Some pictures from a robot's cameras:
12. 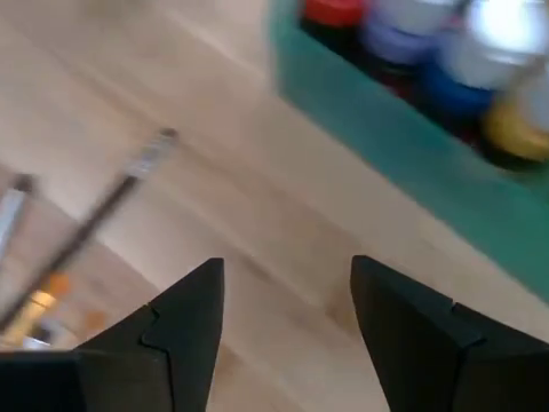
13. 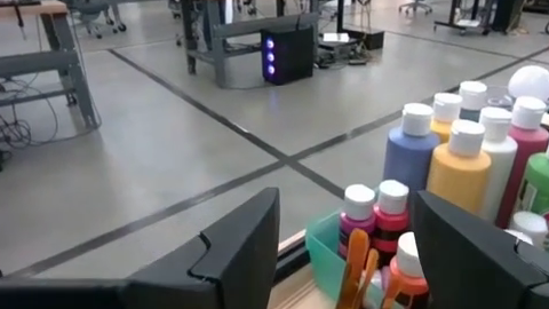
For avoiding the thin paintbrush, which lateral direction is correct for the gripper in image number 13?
Left.
